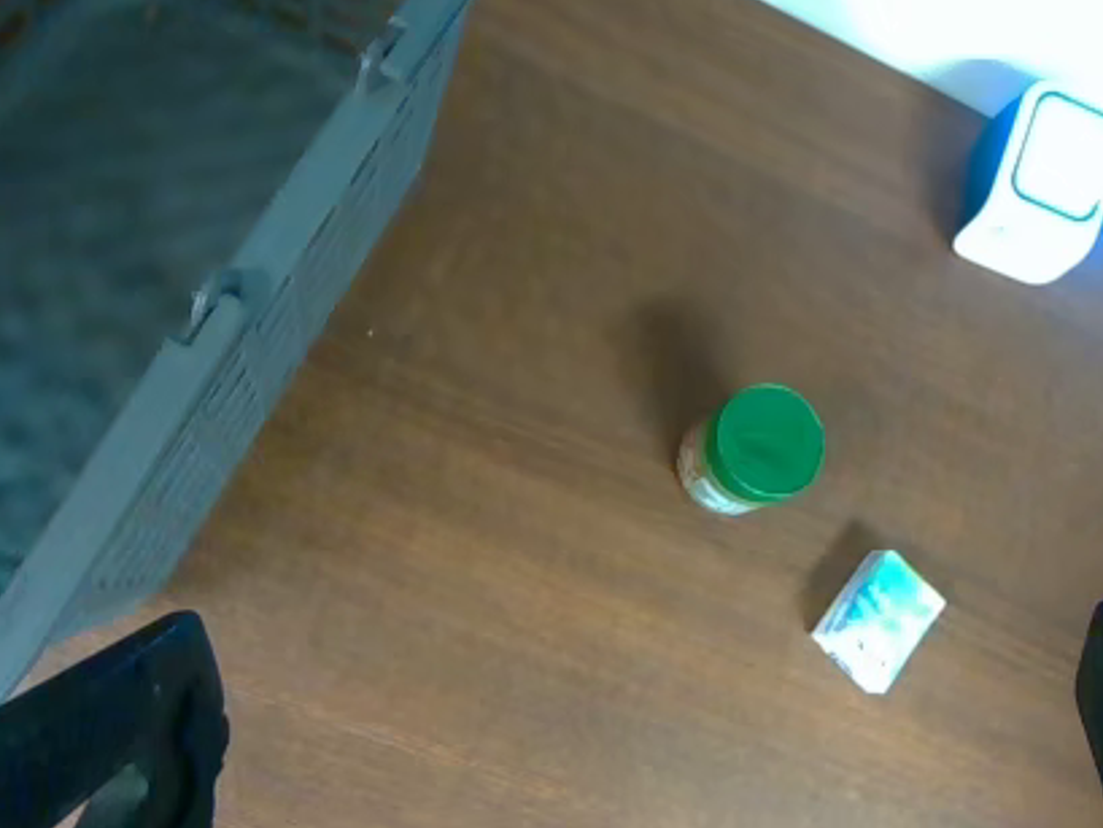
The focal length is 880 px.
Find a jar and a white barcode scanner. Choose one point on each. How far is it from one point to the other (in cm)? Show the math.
Jar: at (751, 451), depth ≈ 49.9 cm
White barcode scanner: at (1039, 187), depth ≈ 63.7 cm
Offset across the image ≈ 28.6 cm
Depth offset = 63.7 − 49.9 = 13.8 cm
Distance = √(offset across the image² + depth offset²) = √(28.6² + 13.8²) = 31.8 cm
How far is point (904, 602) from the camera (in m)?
0.551
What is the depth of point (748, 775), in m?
0.523
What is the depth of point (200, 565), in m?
0.482
